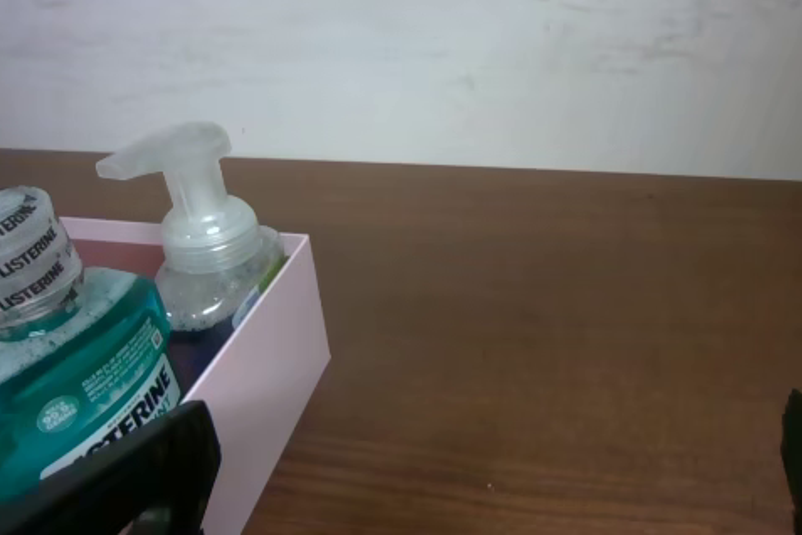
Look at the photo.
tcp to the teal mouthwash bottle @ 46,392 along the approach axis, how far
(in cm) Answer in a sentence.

To be level with the teal mouthwash bottle @ 46,392, the gripper must still advance 5.6 cm.

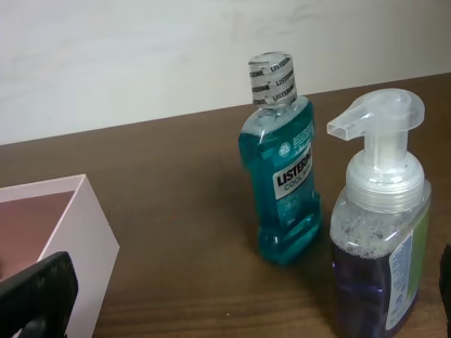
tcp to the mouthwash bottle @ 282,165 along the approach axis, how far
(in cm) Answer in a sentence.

To be level with the mouthwash bottle @ 282,165, the gripper must still advance 15.9 cm.

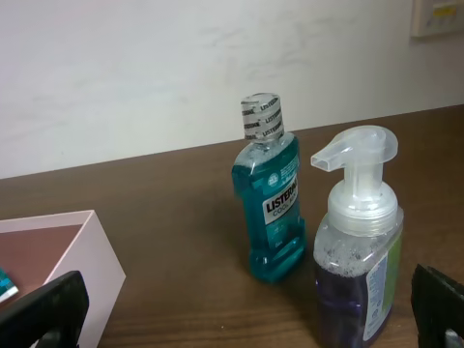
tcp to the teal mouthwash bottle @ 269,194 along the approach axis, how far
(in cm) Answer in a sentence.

To be level with the teal mouthwash bottle @ 269,194, the gripper must still advance 15.8 cm.

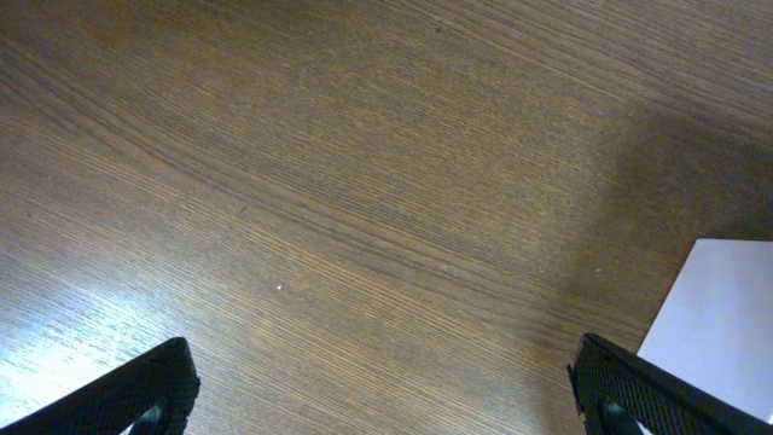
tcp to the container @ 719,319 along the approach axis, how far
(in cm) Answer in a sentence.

To be level with the container @ 719,319, the gripper must still advance 9.1 cm.

